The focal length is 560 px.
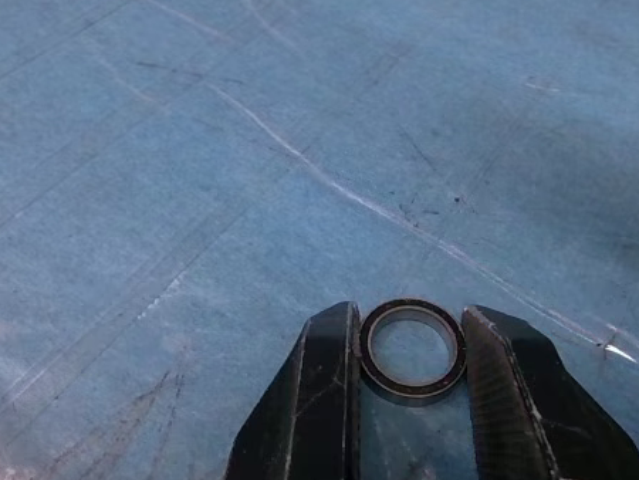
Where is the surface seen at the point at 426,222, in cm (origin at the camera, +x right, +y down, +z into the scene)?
(2.4, -0.4, 12.6)

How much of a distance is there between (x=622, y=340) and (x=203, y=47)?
132mm

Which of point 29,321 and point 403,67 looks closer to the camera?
point 29,321

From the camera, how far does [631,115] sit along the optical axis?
15.4cm

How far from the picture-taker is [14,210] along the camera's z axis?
124 mm

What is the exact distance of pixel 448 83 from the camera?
0.158 meters

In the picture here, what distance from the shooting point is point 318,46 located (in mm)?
167

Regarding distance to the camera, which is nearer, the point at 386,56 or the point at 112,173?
the point at 112,173

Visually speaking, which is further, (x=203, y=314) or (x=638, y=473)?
(x=203, y=314)

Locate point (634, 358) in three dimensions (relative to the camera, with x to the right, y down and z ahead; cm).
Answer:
(6.2, 2.3, 10.6)

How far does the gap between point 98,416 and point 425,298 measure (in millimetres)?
64

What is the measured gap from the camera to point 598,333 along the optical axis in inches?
4.30

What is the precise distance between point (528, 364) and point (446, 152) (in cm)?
7.7

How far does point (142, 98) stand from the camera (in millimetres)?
149

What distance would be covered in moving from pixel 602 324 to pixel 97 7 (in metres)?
0.165

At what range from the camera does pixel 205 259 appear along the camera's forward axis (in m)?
0.117

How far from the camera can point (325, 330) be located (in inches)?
3.44
